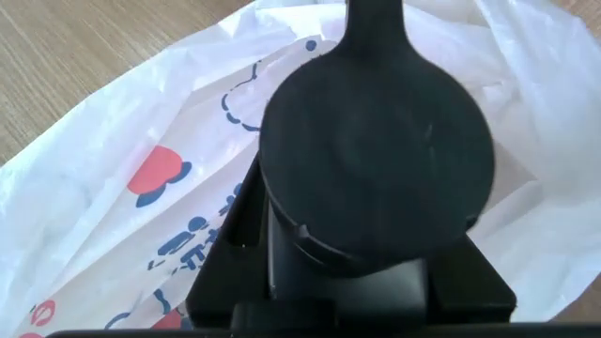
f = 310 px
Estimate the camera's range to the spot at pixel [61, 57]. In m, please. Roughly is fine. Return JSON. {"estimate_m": 0.21}
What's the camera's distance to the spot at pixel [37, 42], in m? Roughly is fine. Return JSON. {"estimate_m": 0.21}
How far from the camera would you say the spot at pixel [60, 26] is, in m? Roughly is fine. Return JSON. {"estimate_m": 0.22}
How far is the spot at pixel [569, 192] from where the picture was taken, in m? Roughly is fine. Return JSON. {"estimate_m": 0.19}
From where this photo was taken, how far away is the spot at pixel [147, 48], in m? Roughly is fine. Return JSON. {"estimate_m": 0.21}
